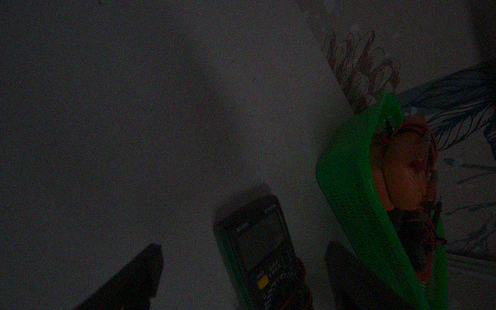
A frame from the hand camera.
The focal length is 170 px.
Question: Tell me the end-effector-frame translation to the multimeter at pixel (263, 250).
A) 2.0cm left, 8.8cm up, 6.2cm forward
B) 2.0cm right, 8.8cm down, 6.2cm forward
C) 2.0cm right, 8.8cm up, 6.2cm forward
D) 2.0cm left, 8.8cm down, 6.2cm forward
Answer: B

